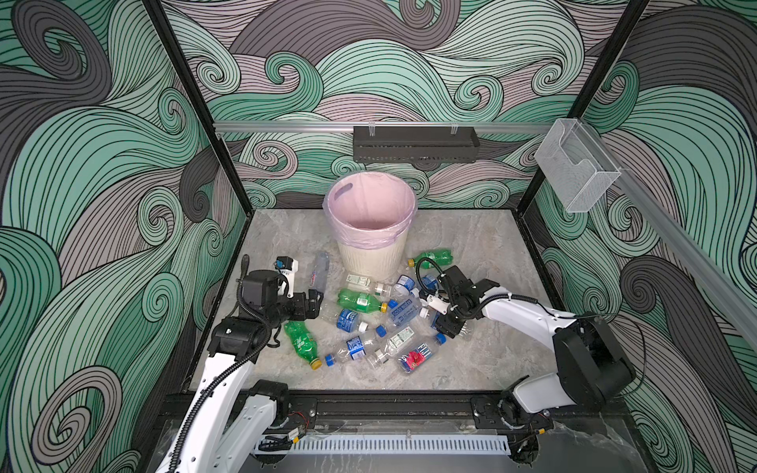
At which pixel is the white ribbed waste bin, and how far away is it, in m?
(367, 265), 0.918 m
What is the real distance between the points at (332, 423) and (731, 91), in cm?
110.5
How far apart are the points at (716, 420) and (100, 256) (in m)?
1.29
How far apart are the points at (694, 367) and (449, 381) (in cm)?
52.5
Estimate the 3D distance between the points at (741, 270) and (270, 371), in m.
1.06
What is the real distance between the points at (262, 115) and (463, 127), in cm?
67.2
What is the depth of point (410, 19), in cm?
75.0
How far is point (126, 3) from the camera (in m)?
0.66
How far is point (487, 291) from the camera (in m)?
0.63
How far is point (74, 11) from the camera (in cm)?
54.3
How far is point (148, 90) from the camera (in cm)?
72.4
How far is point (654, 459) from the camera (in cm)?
68.7
